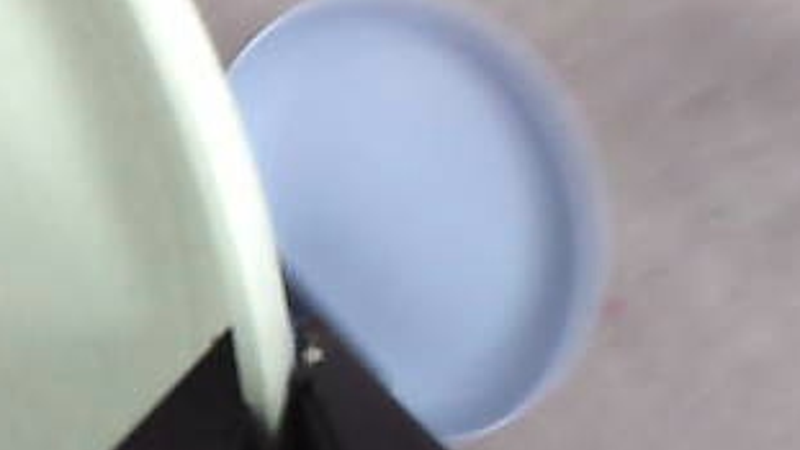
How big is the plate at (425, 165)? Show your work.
Real span ≈ 18.9 cm
Edge pixels: (277, 19), (578, 354)
Span in pixels = √((578 - 277)² + (354 - 19)²) = 450 px
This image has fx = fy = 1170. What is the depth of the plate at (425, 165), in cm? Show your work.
Distance = focal length · real span / span in pixels = 1170 · 18.9 / 450 = 49.1 cm
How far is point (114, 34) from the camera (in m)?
0.142
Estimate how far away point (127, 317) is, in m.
0.151
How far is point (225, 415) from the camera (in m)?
0.105
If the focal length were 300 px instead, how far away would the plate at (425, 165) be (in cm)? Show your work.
Distance = focal length · real span / span in pixels = 300 · 18.9 / 450 = 12.6 cm
